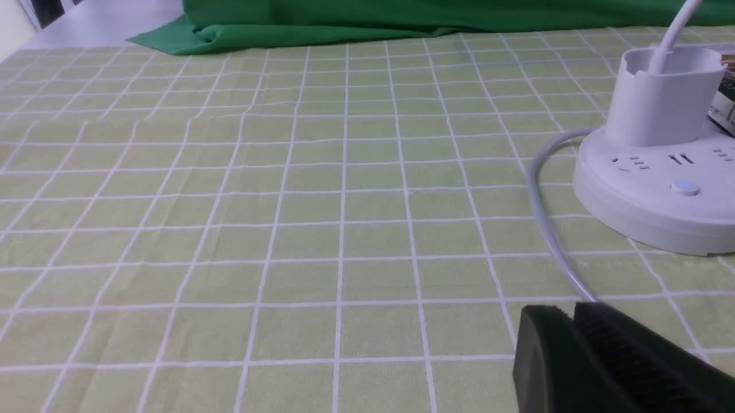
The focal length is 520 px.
### By how much does the camera's distance to the surface at (428,226) exceed its distance to the surface at (101,335)?
roughly 63 millimeters

### How much more distant than the surface at (433,191) is the surface at (68,30)?
roughly 331 millimeters

### Guess how far the surface at (532,205) is from the lens.
roughly 376 millimeters

### What's the distance from my viewpoint to the surface at (298,154)?
roughly 447 millimeters

